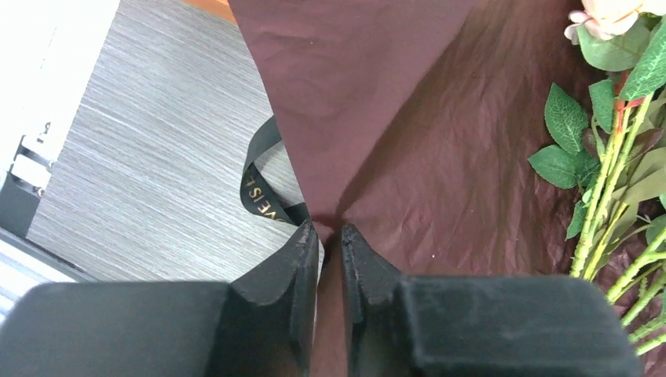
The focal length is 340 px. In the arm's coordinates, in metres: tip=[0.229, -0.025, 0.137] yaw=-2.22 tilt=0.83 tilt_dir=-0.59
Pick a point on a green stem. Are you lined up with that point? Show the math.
Green stem: at (650, 347)
Where the gripper would land if lowered vertically: (339, 205)
Offset right in the image ≈ 0.217 m
Offset up in the image ≈ -0.096 m
Image right, in the arm's axes = (cos(yaw), sin(yaw)) = (cos(-2.22), sin(-2.22)) = (-0.605, -0.797)
Image up, in the arm's axes = (-sin(yaw), cos(yaw)) = (0.797, -0.605)
Move = offset right * image right + offset up * image up = 0.217 * (-0.605, -0.797) + (-0.096) * (0.797, -0.605) = (-0.208, -0.115) m
New position = tip + move = (0.229, -0.025) + (-0.208, -0.115) = (0.021, -0.140) m
Length of the move = sqrt((-0.208)^2 + (-0.115)^2) = 0.238 m
Lined up (within 0.02 m)? 0.238 >= 0.02, so no
